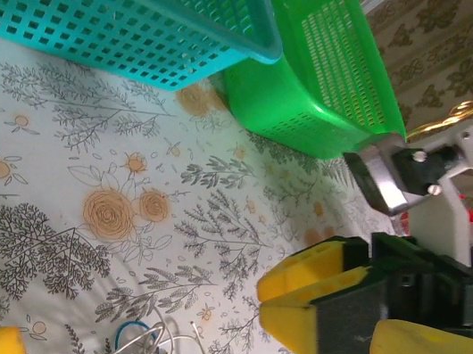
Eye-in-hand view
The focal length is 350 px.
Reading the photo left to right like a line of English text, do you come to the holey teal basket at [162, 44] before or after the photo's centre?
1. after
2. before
2. before
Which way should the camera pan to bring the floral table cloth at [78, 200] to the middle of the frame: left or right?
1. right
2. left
2. left
